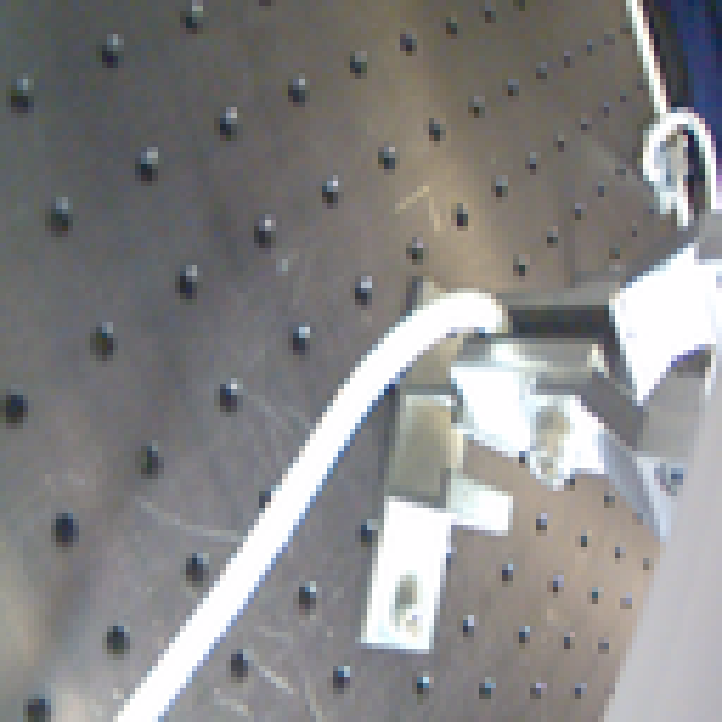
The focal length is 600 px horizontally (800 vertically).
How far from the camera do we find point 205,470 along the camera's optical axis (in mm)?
149

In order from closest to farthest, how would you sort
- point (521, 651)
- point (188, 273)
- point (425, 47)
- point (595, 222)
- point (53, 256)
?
1. point (53, 256)
2. point (188, 273)
3. point (425, 47)
4. point (521, 651)
5. point (595, 222)

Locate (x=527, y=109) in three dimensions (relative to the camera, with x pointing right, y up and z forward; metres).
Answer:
(0.069, 0.078, 0.231)

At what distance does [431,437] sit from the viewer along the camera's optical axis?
7.45 inches

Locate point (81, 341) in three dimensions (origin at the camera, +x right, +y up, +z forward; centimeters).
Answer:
(-6.4, 0.4, 13.0)

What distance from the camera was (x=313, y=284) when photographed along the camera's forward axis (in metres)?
0.17

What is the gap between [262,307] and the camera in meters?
0.16

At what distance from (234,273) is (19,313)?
5.6cm

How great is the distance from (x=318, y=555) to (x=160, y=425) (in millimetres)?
54

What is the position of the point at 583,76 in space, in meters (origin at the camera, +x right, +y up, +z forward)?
(0.107, 0.103, 0.260)

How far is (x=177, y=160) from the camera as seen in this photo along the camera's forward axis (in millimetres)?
145

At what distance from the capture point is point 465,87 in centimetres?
20.9

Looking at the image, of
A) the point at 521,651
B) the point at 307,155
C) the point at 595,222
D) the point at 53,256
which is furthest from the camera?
the point at 595,222

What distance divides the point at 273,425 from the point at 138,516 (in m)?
0.04

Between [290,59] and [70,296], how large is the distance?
81 millimetres

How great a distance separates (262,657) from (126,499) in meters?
0.05

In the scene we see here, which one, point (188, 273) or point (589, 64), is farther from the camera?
point (589, 64)

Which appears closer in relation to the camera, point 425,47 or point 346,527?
point 346,527

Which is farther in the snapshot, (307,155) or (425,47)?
(425,47)

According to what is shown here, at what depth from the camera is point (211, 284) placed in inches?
5.92

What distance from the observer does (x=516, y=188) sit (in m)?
0.22

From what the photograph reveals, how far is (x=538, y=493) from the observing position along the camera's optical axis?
229 millimetres
